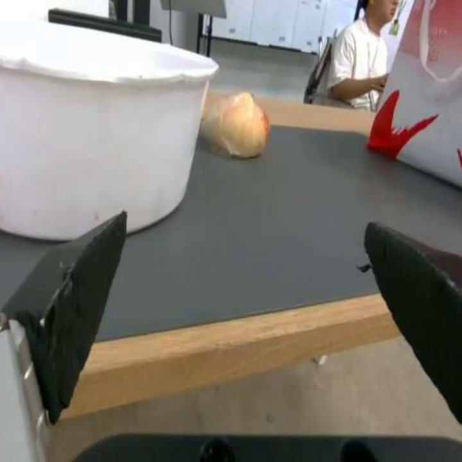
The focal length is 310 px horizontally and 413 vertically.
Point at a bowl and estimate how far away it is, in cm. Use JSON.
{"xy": [59, 128], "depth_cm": 20.0}
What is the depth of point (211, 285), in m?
0.227
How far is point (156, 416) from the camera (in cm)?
101.2
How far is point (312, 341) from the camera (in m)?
0.221
